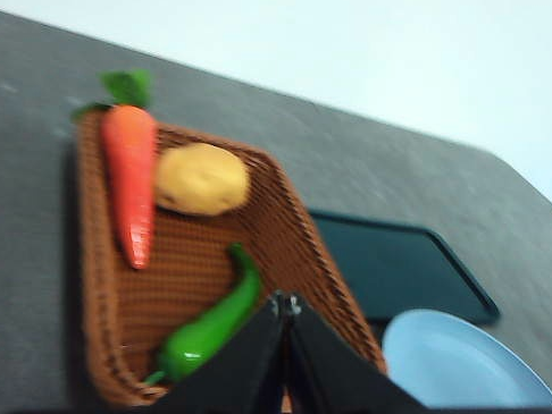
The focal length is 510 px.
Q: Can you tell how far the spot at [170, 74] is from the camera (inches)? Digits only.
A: 28.9
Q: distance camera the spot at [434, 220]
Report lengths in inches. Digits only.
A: 29.1
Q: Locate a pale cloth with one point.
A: no pale cloth in view
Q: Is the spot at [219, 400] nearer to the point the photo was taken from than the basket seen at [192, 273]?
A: yes
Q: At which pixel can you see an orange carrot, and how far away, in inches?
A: [131, 180], 15.9 in
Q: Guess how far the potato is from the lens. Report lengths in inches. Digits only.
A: 17.3
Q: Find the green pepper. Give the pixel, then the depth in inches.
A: [211, 322], 13.5 in
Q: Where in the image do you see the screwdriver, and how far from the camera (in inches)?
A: screwdriver not found
